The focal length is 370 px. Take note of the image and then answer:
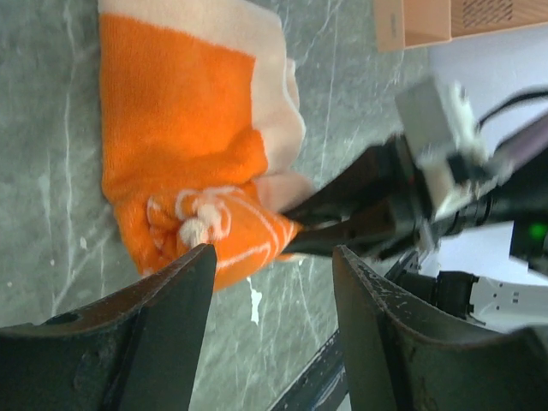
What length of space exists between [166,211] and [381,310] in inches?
6.18

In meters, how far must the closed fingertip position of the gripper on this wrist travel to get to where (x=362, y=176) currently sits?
0.114

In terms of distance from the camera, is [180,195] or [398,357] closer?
[398,357]

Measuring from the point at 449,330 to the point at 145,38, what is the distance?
224 millimetres

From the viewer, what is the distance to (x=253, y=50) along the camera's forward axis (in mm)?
300

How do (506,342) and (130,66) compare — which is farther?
(130,66)

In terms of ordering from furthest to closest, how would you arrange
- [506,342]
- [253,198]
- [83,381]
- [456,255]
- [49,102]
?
[456,255] → [253,198] → [49,102] → [83,381] → [506,342]

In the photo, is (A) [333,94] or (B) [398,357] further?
(A) [333,94]

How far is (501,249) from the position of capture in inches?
32.25

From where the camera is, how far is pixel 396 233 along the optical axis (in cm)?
22.0

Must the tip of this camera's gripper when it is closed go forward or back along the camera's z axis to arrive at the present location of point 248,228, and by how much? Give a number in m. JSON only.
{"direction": "forward", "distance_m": 0.076}

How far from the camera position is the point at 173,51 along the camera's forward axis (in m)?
0.237

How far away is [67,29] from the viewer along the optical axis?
0.216 metres

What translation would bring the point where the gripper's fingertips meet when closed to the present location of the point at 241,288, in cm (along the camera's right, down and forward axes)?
(-3.0, 5.9, 20.0)

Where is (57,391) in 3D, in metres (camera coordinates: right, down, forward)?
(-0.032, 0.028, 0.056)

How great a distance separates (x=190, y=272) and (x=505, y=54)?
81.4 cm

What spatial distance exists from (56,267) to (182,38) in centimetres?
16.0

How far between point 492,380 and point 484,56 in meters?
0.847

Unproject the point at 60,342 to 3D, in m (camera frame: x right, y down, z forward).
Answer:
(-0.029, 0.019, 0.051)

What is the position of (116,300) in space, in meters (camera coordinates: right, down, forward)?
(-0.037, 0.023, 0.089)

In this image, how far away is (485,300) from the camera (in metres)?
0.550

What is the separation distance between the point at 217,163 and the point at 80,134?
0.295ft

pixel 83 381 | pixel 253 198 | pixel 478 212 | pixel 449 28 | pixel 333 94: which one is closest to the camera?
pixel 83 381

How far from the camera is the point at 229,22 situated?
277 mm

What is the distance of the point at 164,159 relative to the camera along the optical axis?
24.4 centimetres

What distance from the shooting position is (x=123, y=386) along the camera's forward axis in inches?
2.77

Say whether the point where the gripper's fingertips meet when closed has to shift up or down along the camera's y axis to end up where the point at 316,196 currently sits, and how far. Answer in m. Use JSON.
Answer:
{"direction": "up", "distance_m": 0.025}
